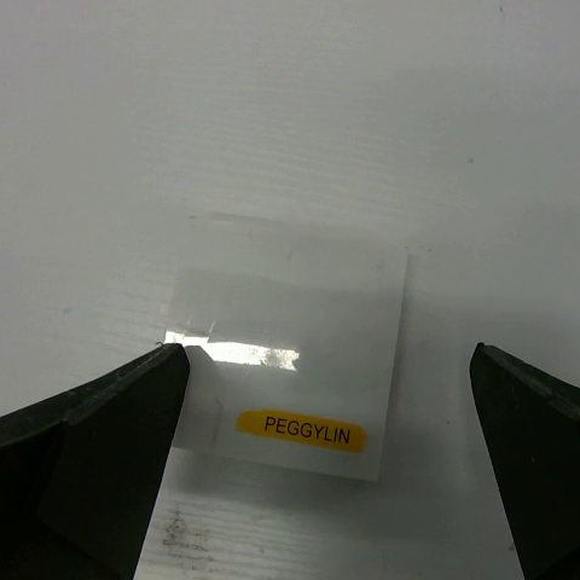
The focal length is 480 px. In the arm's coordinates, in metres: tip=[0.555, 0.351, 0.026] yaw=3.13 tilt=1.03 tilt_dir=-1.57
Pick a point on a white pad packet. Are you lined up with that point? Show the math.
White pad packet: pixel (300, 322)
Where the gripper would land, going straight down: (327, 355)
Gap right in the image ≈ -0.009 m
Gap up in the image ≈ 0.012 m
Image right, in the arm's axes = (cos(yaw), sin(yaw)) = (cos(3.13), sin(3.13)) = (-1.000, 0.012)
Image up, in the arm's axes = (-sin(yaw), cos(yaw)) = (-0.012, -1.000)
Move = gap right · image right + gap up · image up = -0.009 · (-1.000, 0.012) + 0.012 · (-0.012, -1.000) = (0.009, -0.012) m
Target = tip + move = (0.555, 0.351) + (0.009, -0.012) = (0.564, 0.339) m
Distance to move = √(0.009² + (-0.012)²) = 0.015 m
Lined up (within 0.02 m)? 0.015 < 0.02, so yes
